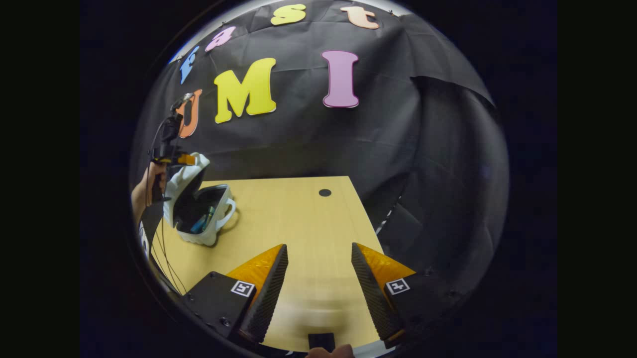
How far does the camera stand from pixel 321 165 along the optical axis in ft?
2.364

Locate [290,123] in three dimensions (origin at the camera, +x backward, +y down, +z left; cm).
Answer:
(-59.9, -27.4, 11.8)

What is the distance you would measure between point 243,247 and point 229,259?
0.064m

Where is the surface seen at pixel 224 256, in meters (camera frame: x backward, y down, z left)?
(-0.347, 0.242, 0.272)

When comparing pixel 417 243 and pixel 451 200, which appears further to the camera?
pixel 417 243

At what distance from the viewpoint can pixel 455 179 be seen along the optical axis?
50.3cm

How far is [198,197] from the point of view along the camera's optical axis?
545 millimetres

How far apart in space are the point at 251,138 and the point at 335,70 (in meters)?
0.488

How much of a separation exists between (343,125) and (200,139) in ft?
2.195

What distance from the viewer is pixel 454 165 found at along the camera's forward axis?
50.1 centimetres

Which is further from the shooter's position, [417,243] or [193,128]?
[417,243]

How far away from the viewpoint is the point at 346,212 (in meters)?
0.524

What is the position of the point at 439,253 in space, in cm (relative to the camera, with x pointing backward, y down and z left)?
(-56.5, 42.8, -63.3)

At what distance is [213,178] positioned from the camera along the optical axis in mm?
721

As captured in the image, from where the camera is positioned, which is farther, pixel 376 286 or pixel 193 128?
pixel 193 128

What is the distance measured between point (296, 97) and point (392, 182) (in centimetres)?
67.1

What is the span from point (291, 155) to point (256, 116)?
0.257 m

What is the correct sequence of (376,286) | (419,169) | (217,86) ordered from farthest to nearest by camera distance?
(419,169) → (217,86) → (376,286)

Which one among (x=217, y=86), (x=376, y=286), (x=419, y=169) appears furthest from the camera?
(x=419, y=169)

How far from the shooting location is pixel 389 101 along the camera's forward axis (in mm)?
573

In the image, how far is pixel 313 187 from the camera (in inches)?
26.16

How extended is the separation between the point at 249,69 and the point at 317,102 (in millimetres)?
366

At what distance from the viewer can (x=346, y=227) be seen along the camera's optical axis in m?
0.455
